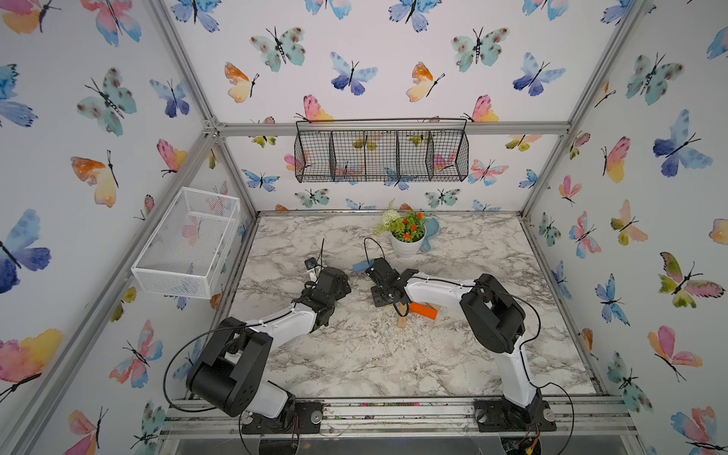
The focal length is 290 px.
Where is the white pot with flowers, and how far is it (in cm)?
(408, 230), 99.1 cm
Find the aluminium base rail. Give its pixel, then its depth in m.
(356, 413), 0.764 m
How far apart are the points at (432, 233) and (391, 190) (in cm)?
24.7
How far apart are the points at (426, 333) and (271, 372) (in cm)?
47.8
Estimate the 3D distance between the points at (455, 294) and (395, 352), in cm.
38.6
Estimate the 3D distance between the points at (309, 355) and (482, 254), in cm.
71.9
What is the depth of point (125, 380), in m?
0.647
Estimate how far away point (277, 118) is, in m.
0.951
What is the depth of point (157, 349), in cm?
74.3
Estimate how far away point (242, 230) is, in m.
1.216
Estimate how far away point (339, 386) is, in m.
0.809
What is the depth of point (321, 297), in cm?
71.6
